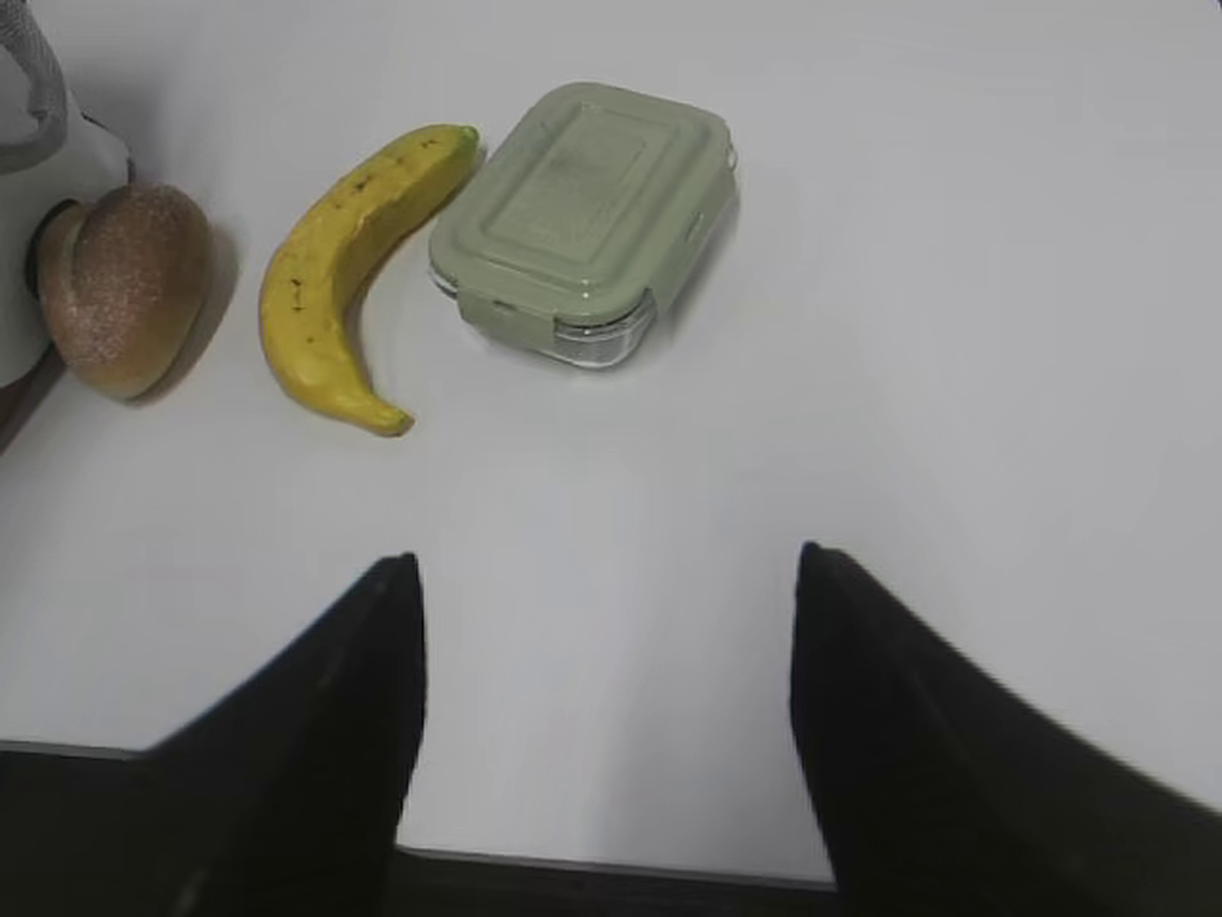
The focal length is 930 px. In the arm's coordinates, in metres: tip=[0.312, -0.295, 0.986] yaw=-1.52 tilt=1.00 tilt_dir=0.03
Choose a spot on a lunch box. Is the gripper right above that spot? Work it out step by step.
Lunch box: at (583, 222)
Spot straight below the gripper: (579, 867)
Error right in the picture ≈ 0.000 m
Error up in the picture ≈ 0.240 m
Picture right, in the arm's axes = (cos(yaw), sin(yaw)) = (cos(-1.52), sin(-1.52)) = (0.051, -0.999)
Picture up, in the arm's axes = (-sin(yaw), cos(yaw)) = (0.999, 0.051)
Move = error right · picture right + error up · picture up = 0.000 · (0.051, -0.999) + 0.240 · (0.999, 0.051) = (0.240, 0.012) m
Goal = tip + move = (0.312, -0.295) + (0.240, 0.012) = (0.552, -0.283) m
Length of the move = √(0.240² + 0.012²) = 0.240 m
Lined up (within 0.02 m)? 0.240 ≥ 0.02, so no
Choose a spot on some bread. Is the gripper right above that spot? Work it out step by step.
Bread: at (119, 285)
Spot straight below the gripper: (579, 867)
Error right in the picture ≈ -0.192 m
Error up in the picture ≈ 0.221 m
Picture right, in the arm's axes = (cos(yaw), sin(yaw)) = (cos(-1.52), sin(-1.52)) = (0.051, -0.999)
Picture up, in the arm's axes = (-sin(yaw), cos(yaw)) = (0.999, 0.051)
Move = error right · picture right + error up · picture up = -0.192 · (0.051, -0.999) + 0.221 · (0.999, 0.051) = (0.211, 0.203) m
Goal = tip + move = (0.312, -0.295) + (0.211, 0.203) = (0.523, -0.092) m
Length of the move = √(0.211² + 0.203²) = 0.293 m
Lined up (within 0.02 m)? 0.293 ≥ 0.02, so no
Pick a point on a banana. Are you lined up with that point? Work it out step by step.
Banana: at (344, 277)
Spot straight below the gripper: (579, 867)
Error right in the picture ≈ -0.110 m
Error up in the picture ≈ 0.253 m
Picture right, in the arm's axes = (cos(yaw), sin(yaw)) = (cos(-1.52), sin(-1.52)) = (0.051, -0.999)
Picture up, in the arm's axes = (-sin(yaw), cos(yaw)) = (0.999, 0.051)
Move = error right · picture right + error up · picture up = -0.110 · (0.051, -0.999) + 0.253 · (0.999, 0.051) = (0.247, 0.123) m
Goal = tip + move = (0.312, -0.295) + (0.247, 0.123) = (0.559, -0.172) m
Length of the move = √(0.247² + 0.123²) = 0.276 m
Lined up (within 0.02 m)? 0.276 ≥ 0.02, so no
